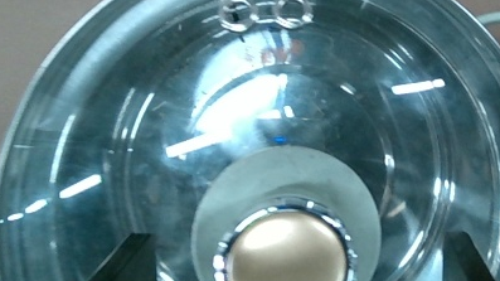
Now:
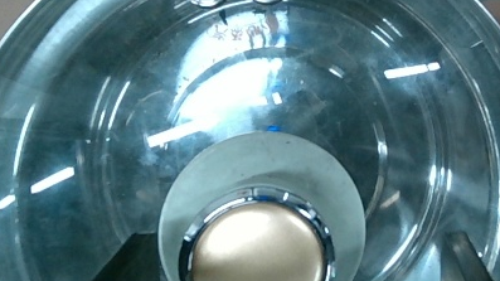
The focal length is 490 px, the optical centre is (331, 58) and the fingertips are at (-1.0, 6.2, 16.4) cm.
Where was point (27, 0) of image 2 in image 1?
[58, 17]
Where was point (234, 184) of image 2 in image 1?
[263, 194]
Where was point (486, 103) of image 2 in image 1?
[490, 122]
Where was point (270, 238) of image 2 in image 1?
[298, 243]
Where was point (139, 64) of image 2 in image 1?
[161, 79]
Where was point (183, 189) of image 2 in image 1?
[216, 198]
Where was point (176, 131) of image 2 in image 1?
[195, 142]
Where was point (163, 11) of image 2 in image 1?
[187, 31]
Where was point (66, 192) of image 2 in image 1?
[94, 197]
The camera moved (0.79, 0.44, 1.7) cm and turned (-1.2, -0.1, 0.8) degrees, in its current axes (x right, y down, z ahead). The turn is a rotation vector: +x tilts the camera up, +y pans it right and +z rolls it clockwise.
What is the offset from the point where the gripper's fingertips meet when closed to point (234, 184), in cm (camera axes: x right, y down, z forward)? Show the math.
In image 1: (263, 194)
Lens distortion: small
Corrected for the turn = (263, 194) rotated by (1.2, 0.1, -0.8) degrees = (266, 184)
Shift in x = 266 − 234 = 32 px
Pixels from centre = 266 − 331 = -65 px
Depth = (focal length × move right − pixels from centre × move ahead) / shift = (490 × 0.79 − (-65) × 1.7) / 32 = (387.1 − (-110.5)) / 32 = 497.6 / 32 = 15.6 cm
Right of the camera = (x − centre x) × depth / focal length = (234 − 331) × 15.6 / 490 = -3.1 cm
Down from the camera = (y − centre y) × depth / focal length = (184 − 58) × 15.6 / 490 = 4.0 cm
Offset = (right, down, depth) − fingertips = (-3.1, 4.0, 15.6) − (-1.0, 6.2, 16.4) = (-2.1, -2.2, -0.8) cm
Between the fingers? no
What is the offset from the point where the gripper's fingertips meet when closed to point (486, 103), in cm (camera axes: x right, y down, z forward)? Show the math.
In image 1: (490, 122)
Lens distortion: small
Corrected for the turn = (490, 122) rotated by (1.2, 0.1, -0.8) degrees = (491, 109)
Shift in y = 109 − 103 = 6 px, too small to triangulate
Depth ≈ 21.0 cm
Right of the camera = (x − centre x) × depth / focal length = (486 − 331) × 21.0 / 490 = 6.6 cm
Down from the camera = (y − centre y) × depth / focal length = (103 − 58) × 21.0 / 490 = 1.9 cm
Offset = (right, down, depth) − fingertips = (6.6, 1.9, 21.0) − (-1.0, 6.2, 16.4) = (7.6, -4.3, 4.6) cm
Between the fingers? no
